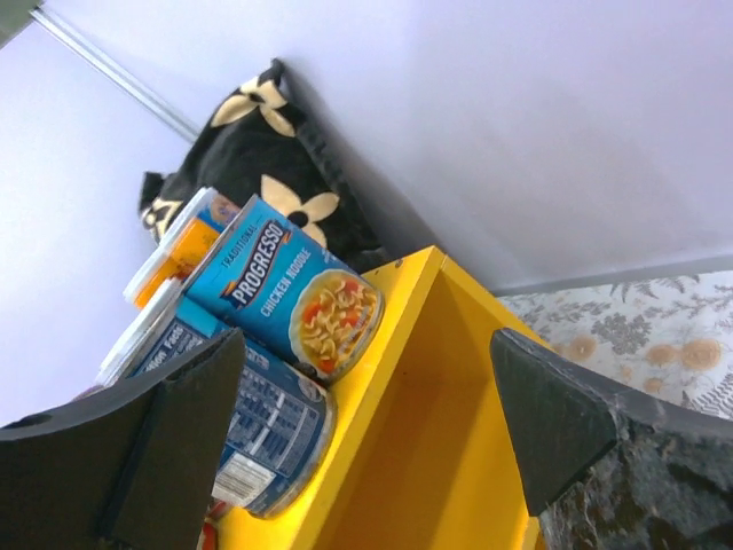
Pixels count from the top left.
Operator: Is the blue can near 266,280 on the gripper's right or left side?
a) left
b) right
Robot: a)
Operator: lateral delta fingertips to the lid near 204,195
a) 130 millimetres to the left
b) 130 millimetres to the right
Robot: a)
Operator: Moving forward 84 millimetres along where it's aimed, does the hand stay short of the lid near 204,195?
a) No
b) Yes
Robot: b)
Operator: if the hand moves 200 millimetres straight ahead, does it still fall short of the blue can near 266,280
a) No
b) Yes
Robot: a)
